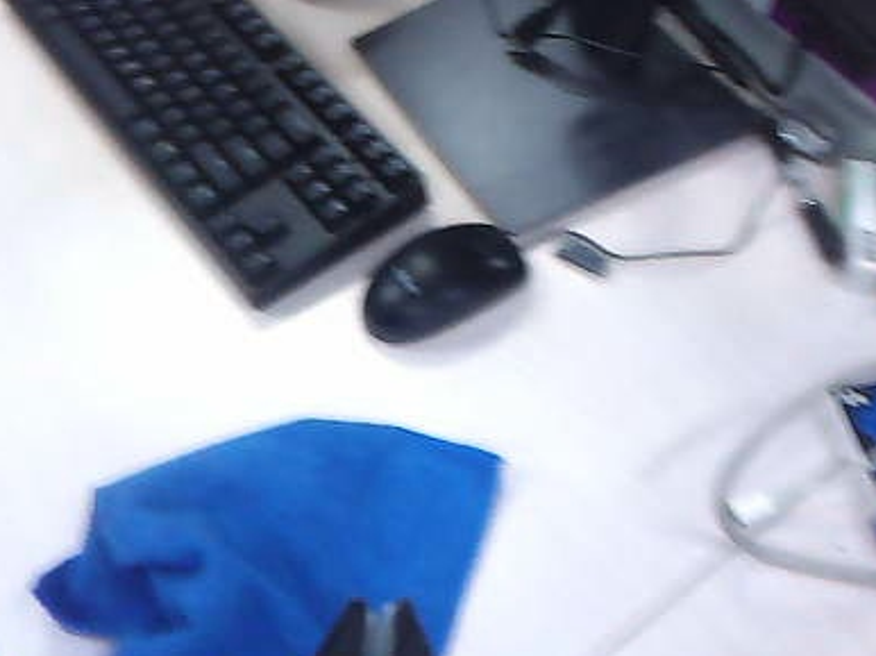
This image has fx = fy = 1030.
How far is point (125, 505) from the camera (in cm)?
51.3
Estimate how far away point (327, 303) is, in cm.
65.2
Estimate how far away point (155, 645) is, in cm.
47.1
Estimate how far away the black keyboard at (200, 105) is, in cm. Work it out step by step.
Real size ≈ 13.7 cm
Edge pixels: (131, 162), (284, 38)
Size in the image = √((284 - 131)² + (162 - 38)²) = 197 px
Depth = focal length · real size / size in the image = 1030 · 13.7 / 197 = 71.6 cm
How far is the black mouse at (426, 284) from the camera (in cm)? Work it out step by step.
Real size ≈ 11.0 cm
Edge pixels: (364, 316), (517, 240)
Size in the image = √((517 - 364)² + (316 - 240)²) = 171 px
Depth = focal length · real size / size in the image = 1030 · 11.0 / 171 = 66.3 cm
